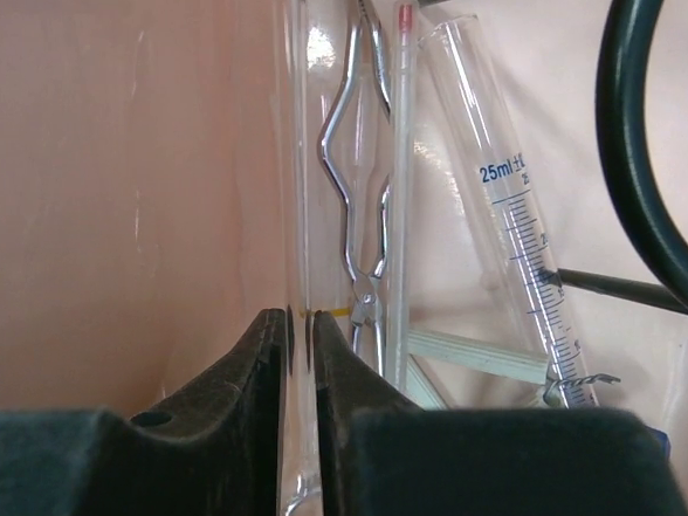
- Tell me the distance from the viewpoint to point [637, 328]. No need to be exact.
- 201 millimetres.
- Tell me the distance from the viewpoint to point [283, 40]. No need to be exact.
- 176 millimetres.
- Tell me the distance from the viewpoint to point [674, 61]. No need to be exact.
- 177 millimetres.
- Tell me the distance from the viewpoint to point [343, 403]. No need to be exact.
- 80 millimetres.
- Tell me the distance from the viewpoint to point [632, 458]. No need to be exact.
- 33 millimetres.
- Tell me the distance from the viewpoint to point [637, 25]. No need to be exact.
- 64 millimetres.
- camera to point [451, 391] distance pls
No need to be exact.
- 212 millimetres.
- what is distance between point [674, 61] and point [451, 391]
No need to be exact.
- 144 millimetres.
